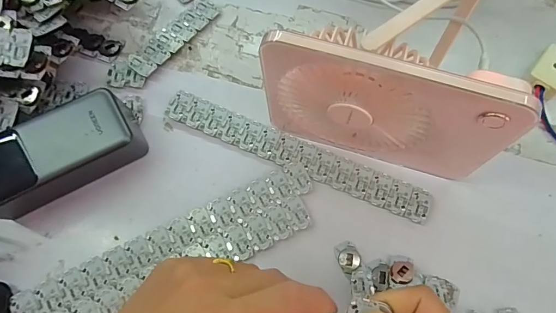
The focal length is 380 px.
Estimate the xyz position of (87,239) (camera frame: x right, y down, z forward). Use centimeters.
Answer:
(-15.9, 6.9, 32.8)

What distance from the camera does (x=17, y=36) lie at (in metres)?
0.301

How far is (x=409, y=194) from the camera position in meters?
0.320

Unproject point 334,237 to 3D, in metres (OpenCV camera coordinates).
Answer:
(0.047, 0.068, 0.314)

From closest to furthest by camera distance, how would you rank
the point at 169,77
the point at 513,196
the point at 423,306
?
the point at 423,306, the point at 513,196, the point at 169,77

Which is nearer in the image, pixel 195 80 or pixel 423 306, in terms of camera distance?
pixel 423 306

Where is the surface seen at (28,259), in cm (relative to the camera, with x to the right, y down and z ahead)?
(-20.5, 8.5, 32.7)

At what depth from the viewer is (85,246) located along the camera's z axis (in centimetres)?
32.5

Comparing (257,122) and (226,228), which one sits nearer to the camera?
(226,228)

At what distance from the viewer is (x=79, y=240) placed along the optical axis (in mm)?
329

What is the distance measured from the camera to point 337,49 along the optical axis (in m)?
0.225

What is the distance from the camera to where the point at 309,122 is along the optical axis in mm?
328

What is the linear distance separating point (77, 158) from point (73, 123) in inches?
1.09

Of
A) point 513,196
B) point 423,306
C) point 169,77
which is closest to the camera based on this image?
point 423,306

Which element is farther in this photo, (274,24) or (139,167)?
(274,24)

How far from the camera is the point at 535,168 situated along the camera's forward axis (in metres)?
0.327

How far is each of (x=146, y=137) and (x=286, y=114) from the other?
0.439ft

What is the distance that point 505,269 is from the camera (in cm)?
29.8

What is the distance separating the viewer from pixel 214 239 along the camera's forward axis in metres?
0.318

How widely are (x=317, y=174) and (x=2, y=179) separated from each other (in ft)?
0.796

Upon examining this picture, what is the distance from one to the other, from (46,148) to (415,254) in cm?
30.4

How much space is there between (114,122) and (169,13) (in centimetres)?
15.6

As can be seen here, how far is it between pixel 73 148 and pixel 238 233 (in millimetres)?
144
